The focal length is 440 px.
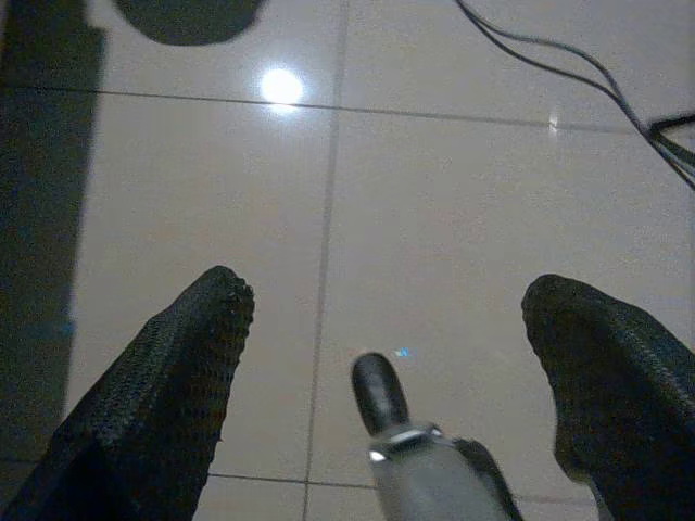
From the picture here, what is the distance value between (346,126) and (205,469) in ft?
2.248

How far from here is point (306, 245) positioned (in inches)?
27.09

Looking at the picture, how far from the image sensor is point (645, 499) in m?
0.064

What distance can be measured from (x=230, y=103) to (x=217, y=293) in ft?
2.328

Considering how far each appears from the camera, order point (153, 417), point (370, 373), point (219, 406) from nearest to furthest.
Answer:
point (153, 417)
point (219, 406)
point (370, 373)

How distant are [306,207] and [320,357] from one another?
23.3cm

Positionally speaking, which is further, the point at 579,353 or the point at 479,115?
the point at 479,115

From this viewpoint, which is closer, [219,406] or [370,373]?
[219,406]

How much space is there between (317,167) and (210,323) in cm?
64.6

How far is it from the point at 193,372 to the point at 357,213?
63.0cm

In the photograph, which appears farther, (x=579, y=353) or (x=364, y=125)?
(x=364, y=125)

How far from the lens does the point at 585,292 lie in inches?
3.35

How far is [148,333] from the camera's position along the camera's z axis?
0.073 m

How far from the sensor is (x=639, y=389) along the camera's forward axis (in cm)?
6.6

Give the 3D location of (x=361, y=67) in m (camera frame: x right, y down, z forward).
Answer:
(0.014, -0.318, 0.731)

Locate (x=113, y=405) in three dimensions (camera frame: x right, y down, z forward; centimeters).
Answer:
(-3.3, 2.0, 6.1)

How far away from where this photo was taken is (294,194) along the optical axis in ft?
2.297

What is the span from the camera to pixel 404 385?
0.660 m

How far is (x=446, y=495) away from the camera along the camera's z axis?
0.278 metres

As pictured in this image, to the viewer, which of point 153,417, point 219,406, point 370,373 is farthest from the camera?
point 370,373

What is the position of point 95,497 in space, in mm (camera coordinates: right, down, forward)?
(-33, 31, 57)

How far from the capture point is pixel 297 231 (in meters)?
0.691

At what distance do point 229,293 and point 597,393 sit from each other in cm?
7.1
